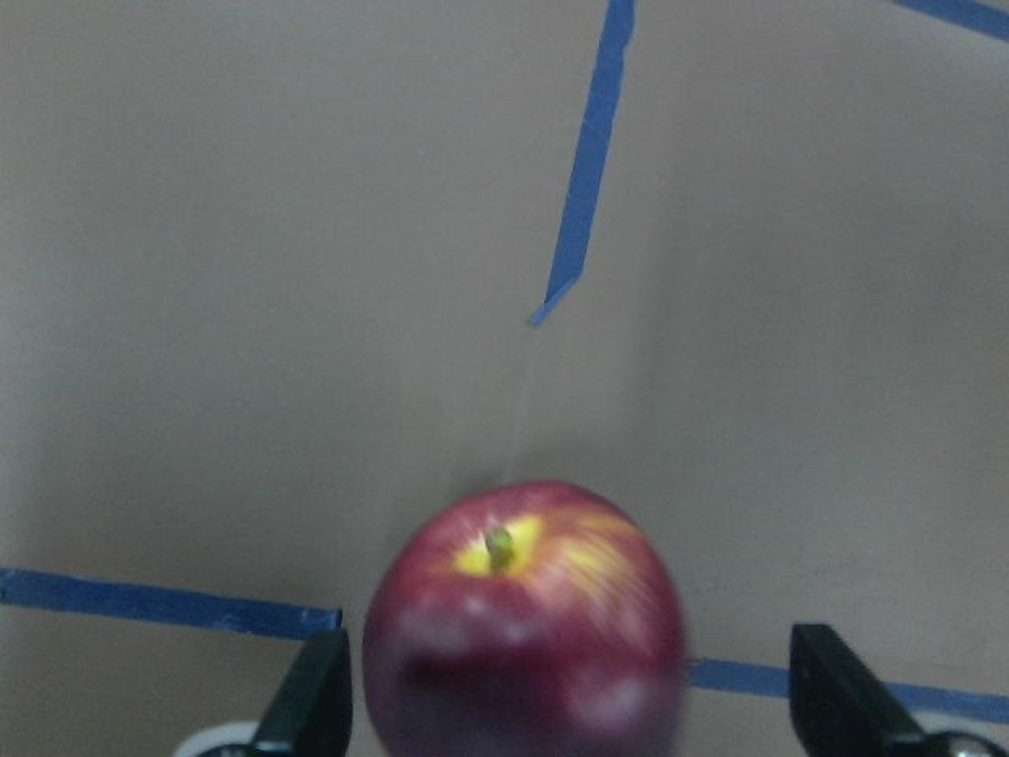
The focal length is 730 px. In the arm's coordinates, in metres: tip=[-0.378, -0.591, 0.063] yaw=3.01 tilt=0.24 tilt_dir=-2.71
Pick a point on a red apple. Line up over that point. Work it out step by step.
Red apple: pixel (524, 626)
Where the gripper would land: (530, 598)
Error right in the picture: about -0.002 m
Error up in the picture: about -0.006 m
Picture right, in the arm's axes = (cos(yaw), sin(yaw)) = (cos(3.01), sin(3.01)) = (-0.991, 0.131)
Picture up, in the arm's axes = (-sin(yaw), cos(yaw)) = (-0.131, -0.991)
Move = error right * picture right + error up * picture up = -0.002 * (-0.991, 0.131) + (-0.006) * (-0.131, -0.991) = (0.003, 0.006) m
Target = tip + move = (-0.378, -0.591) + (0.003, 0.006) = (-0.375, -0.585) m
Length of the move = sqrt(0.003^2 + 0.006^2) = 0.007 m
Lined up before moving (within 0.02 m)? 0.007 < 0.02, so yes
